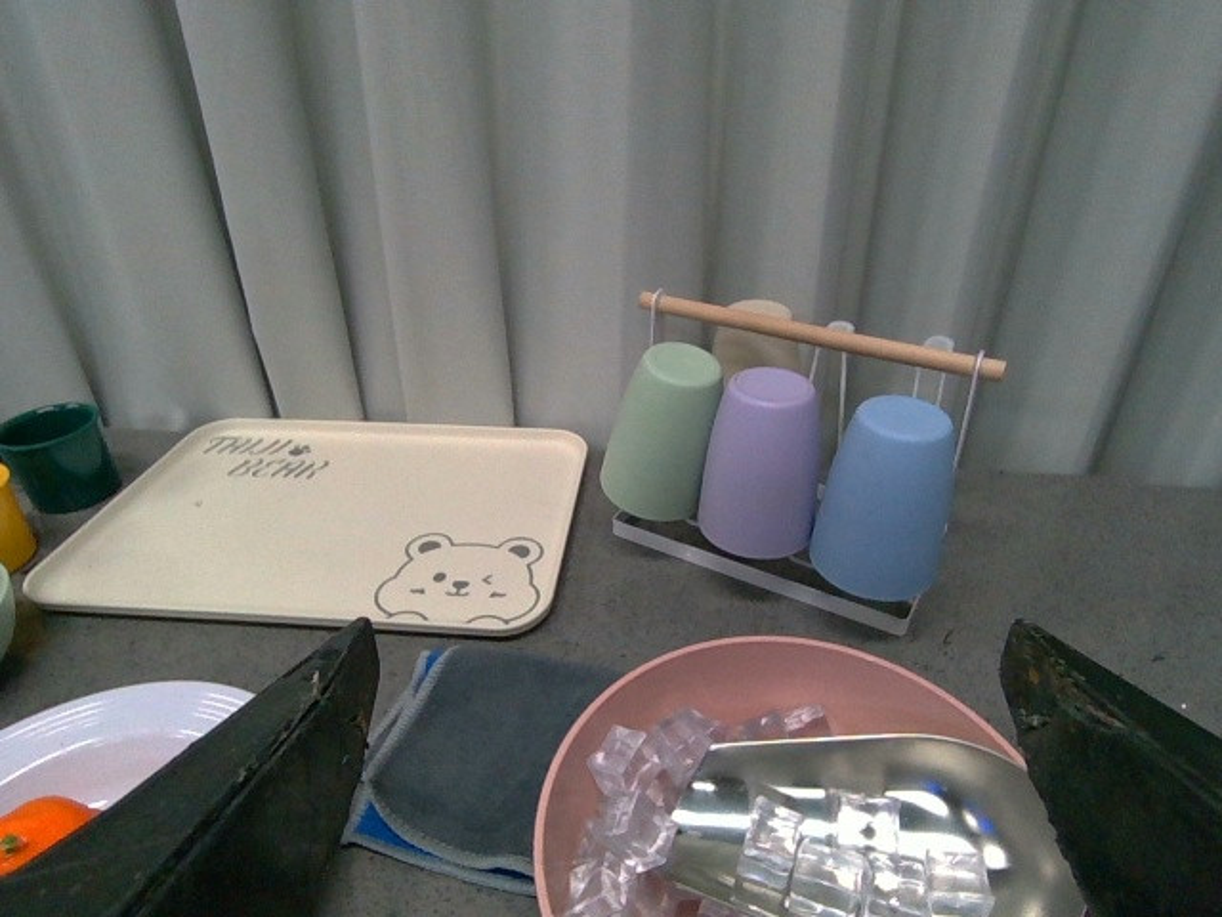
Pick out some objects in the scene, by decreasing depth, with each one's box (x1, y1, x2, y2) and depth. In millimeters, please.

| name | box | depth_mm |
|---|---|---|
| green cup | [0, 403, 120, 514] | 618 |
| cream bear tray | [25, 420, 586, 636] | 612 |
| yellow cup | [0, 464, 36, 571] | 573 |
| cup drying rack | [611, 288, 1006, 636] | 530 |
| green cup | [600, 342, 722, 522] | 510 |
| purple cup | [697, 367, 819, 560] | 468 |
| blue cup | [810, 395, 955, 602] | 430 |
| white plate | [0, 682, 252, 812] | 401 |
| pink bowl | [535, 636, 1023, 917] | 363 |
| clear ice cube | [647, 709, 720, 785] | 331 |
| clear ice cube | [588, 726, 663, 797] | 324 |
| clear ice cube | [588, 791, 676, 873] | 301 |
| clear ice cube | [829, 791, 901, 854] | 287 |
| clear ice cube | [737, 795, 804, 894] | 282 |

